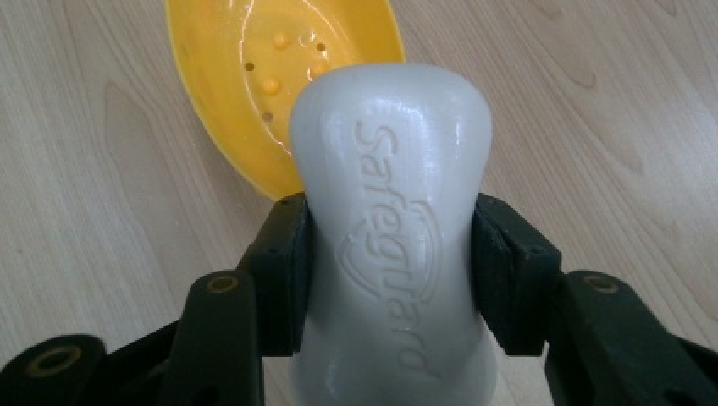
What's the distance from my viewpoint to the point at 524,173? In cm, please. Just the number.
18.3
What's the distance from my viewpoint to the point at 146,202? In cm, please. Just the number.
17.0
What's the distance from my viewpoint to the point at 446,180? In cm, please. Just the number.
8.3
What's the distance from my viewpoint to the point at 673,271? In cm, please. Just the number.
18.1
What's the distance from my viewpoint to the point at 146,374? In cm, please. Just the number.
6.2
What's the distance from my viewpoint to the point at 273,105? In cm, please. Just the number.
15.5
